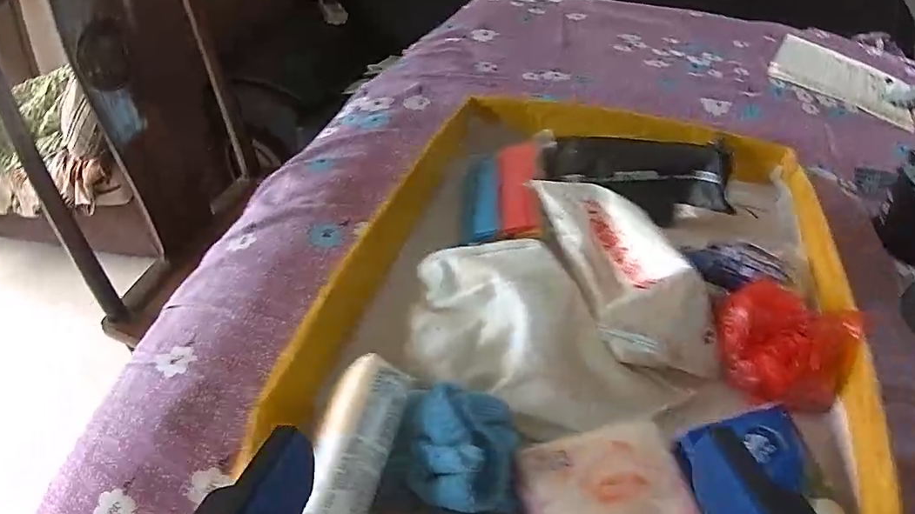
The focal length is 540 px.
[request] Seen through the front of a slide of this image, which side holds the yellow-rimmed tray @ [308, 332], right or left?
A: left B: right
[reply] A
[request] If you pull the yellow-rimmed tray @ [308, 332] toward the centre of the photo, on which side of it are you, right or left?
A: left B: right
[reply] B
